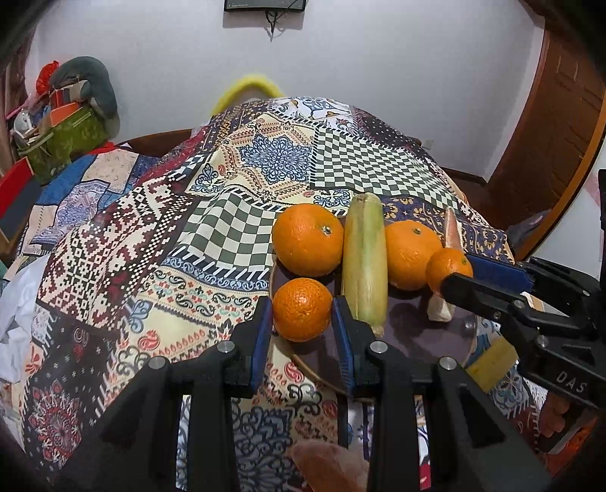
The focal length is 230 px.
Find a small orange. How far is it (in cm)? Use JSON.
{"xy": [302, 309], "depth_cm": 11.7}
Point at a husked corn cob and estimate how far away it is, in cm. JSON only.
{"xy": [364, 261], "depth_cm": 16.3}
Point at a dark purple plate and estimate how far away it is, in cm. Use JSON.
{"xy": [417, 333], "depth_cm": 17.5}
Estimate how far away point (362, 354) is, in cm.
7.6
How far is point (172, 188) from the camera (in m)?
0.258
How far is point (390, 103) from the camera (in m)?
1.210
